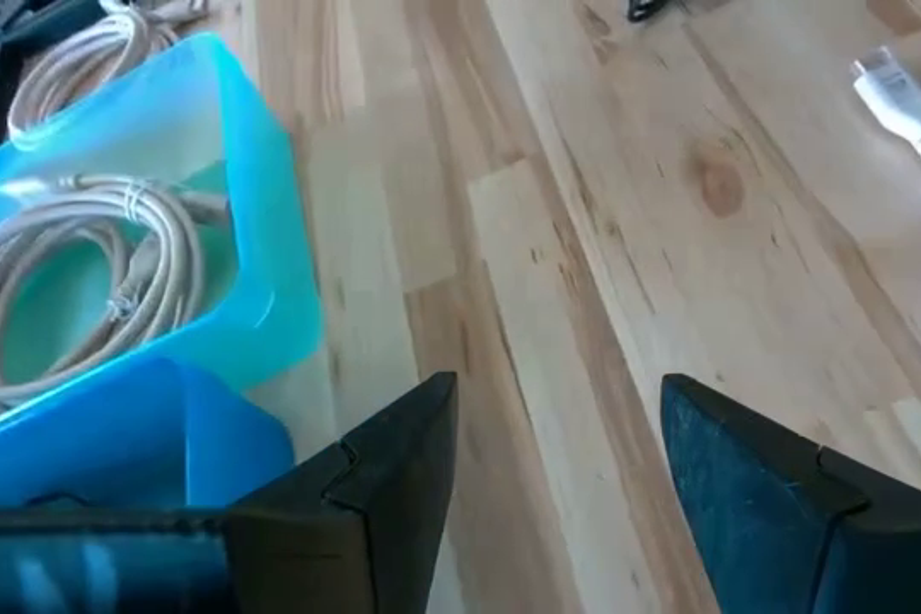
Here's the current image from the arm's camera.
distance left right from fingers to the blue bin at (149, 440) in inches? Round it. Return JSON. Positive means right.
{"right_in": -7}

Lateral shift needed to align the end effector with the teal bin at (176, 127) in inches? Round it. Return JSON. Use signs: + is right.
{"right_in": -8}

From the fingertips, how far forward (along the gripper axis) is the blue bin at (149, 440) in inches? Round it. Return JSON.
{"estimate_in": 5}

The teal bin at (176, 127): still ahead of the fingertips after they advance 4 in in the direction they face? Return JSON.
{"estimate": true}

